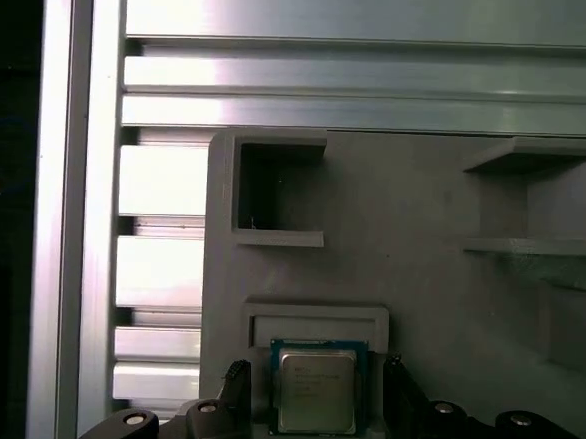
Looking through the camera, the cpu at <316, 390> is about 15.0 centimetres away.
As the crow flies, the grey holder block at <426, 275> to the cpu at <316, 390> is 6.5 centimetres.
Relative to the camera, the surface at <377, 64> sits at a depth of 17.6 centimetres.
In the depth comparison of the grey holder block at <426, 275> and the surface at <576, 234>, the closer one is the surface at <576, 234>.
